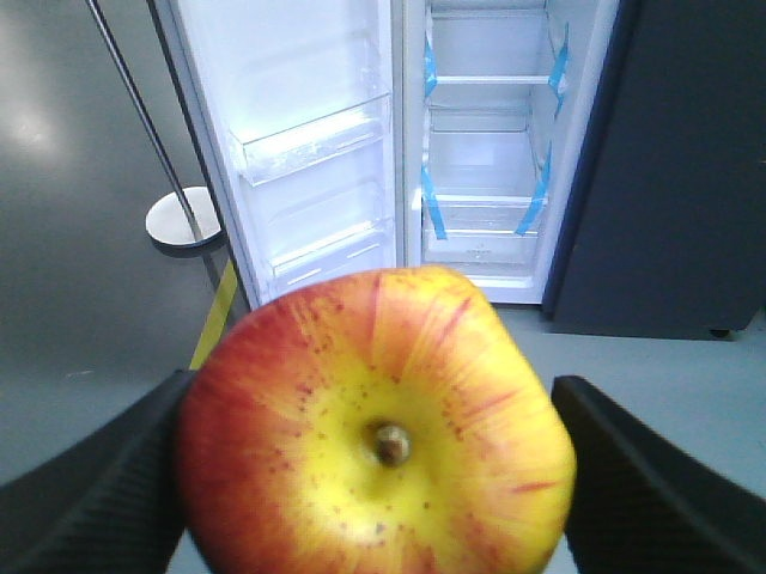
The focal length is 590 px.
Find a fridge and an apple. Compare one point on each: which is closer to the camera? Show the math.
Fridge: pixel (371, 134), depth ≈ 104.2 cm
Apple: pixel (371, 429), depth ≈ 10.1 cm
Depths: 10.1 < 104.2
Answer: apple
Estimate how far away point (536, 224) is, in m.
1.42
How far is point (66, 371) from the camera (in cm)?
153.8
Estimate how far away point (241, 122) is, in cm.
93.2
